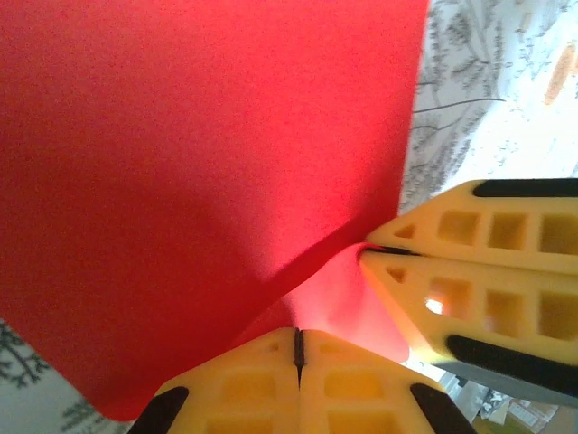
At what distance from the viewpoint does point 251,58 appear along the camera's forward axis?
0.062 metres

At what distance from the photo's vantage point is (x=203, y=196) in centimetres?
6.7

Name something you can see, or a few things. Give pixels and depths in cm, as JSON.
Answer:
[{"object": "red paper", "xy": [198, 182], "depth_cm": 6.4}]

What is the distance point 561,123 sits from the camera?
0.839 feet

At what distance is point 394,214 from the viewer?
0.121 metres

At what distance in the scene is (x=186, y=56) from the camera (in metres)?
0.054

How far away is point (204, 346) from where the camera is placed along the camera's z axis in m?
0.082

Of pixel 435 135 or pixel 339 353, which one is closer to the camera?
pixel 339 353

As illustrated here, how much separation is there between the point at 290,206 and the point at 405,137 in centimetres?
4.9

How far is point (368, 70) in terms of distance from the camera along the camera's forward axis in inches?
3.35

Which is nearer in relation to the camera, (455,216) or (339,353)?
(339,353)

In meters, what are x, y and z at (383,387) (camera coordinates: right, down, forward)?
(0.017, 0.031, 0.064)

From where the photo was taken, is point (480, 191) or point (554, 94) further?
point (554, 94)

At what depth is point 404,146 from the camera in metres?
0.110

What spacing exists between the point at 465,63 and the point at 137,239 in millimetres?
117

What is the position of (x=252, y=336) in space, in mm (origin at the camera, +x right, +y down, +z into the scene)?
(-10, 31, 92)
